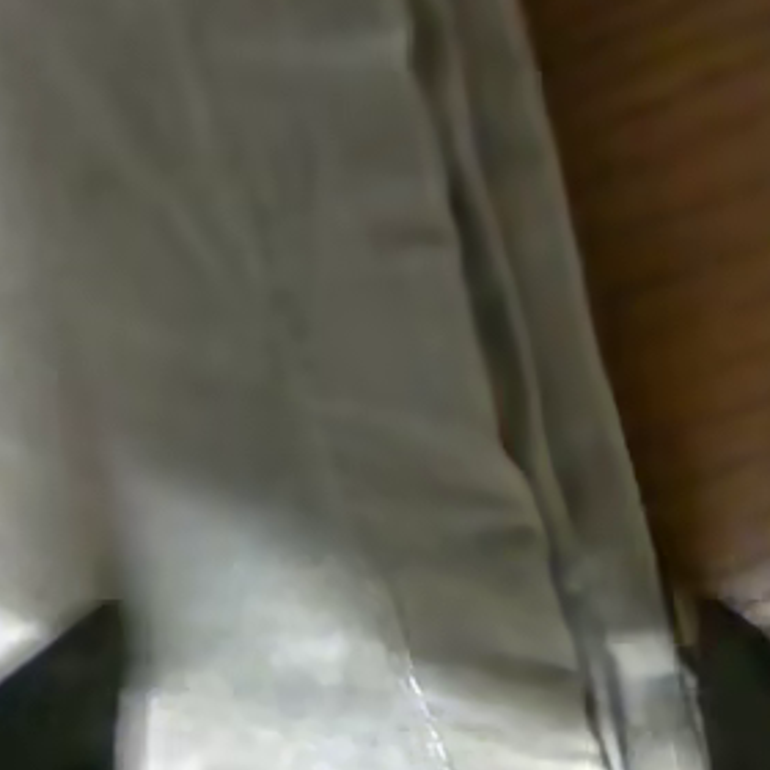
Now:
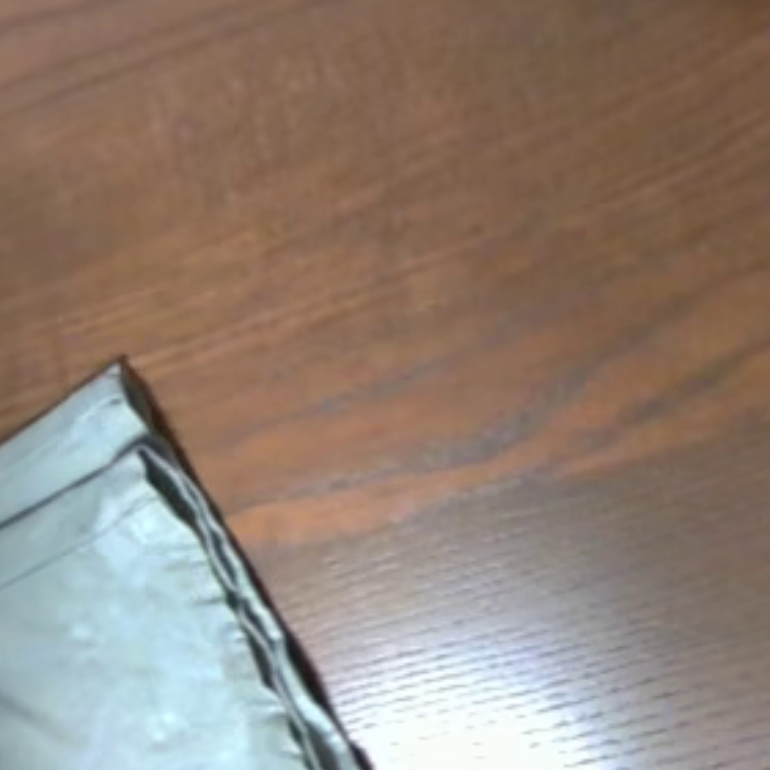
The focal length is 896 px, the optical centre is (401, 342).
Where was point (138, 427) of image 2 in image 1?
out of view
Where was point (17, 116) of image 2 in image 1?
out of view
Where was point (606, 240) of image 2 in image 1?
out of view
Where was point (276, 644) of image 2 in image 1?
out of view
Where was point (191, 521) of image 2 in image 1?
out of view
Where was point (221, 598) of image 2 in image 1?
out of view
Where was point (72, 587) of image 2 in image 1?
out of view
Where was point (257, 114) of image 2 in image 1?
out of view
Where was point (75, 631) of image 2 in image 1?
out of view
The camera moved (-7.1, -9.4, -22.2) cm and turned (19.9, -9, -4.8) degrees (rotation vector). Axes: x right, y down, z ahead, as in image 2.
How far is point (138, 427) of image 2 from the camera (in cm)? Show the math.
In image 1: out of view, so can't triangulate
Estimated depth ≈ 34.1 cm
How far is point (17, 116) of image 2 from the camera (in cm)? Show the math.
In image 1: out of view, so can't triangulate
Estimated depth ≈ 35.4 cm
